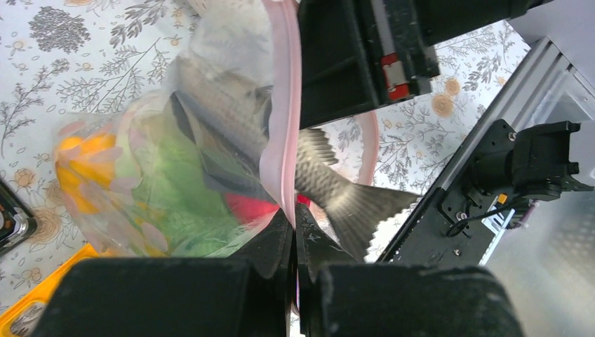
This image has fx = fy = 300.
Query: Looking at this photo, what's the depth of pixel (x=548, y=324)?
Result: Somewhere near 470 mm.
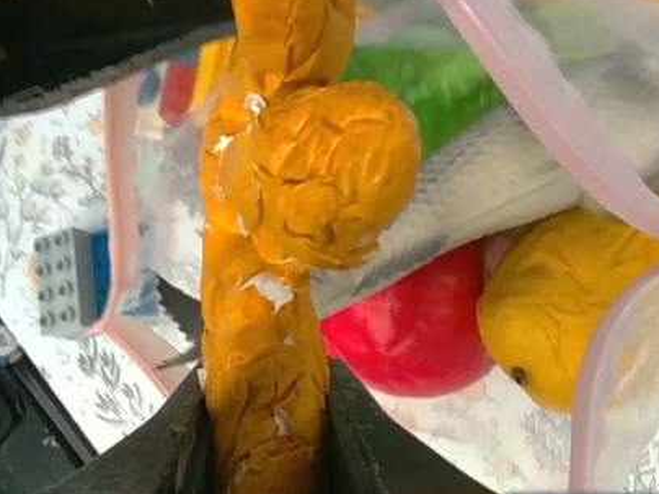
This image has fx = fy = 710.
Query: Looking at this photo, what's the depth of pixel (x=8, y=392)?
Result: Somewhere near 469 mm.
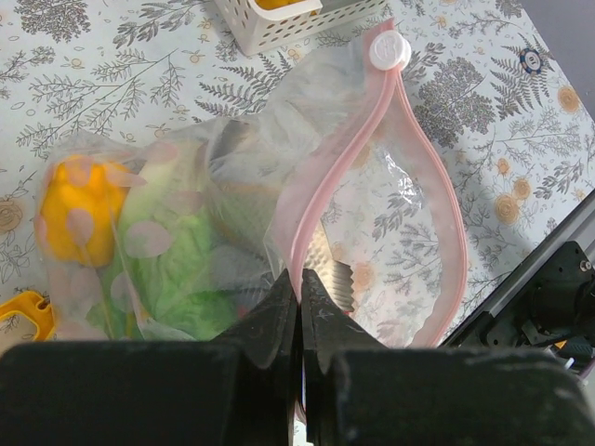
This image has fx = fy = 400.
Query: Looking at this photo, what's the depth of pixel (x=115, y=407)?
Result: Somewhere near 31 mm.
